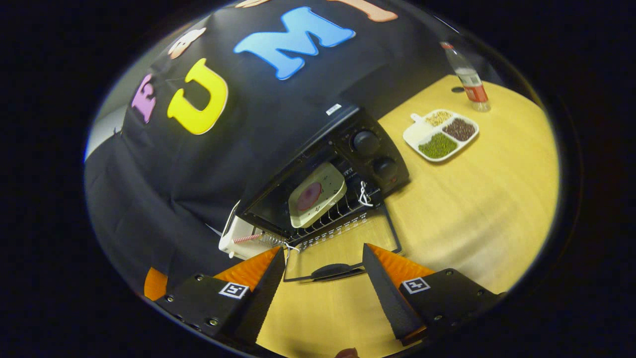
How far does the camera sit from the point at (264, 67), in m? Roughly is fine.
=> 0.33
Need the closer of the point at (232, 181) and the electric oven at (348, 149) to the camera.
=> electric oven at (348, 149)
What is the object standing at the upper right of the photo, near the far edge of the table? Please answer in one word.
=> Bottle
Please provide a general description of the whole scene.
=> The photo is a wide-angle view of a light wooden table on which a black countertop appliance stands open, with a dish inside it. Two gripper fingers with orange parts reach in from the bottom, and a white divided dish and a clear item with a red label are on the right side. Behind the table hangs dark fabric decorated with large colourful letters.
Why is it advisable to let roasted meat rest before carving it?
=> Resting allows the juices to redistribute, so the meat remains moist when it is carved.
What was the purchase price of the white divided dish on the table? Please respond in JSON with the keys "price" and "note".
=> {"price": null, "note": "The price cannot be determined from the photo."}
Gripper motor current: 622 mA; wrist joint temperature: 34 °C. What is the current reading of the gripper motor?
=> It is 622 mA.
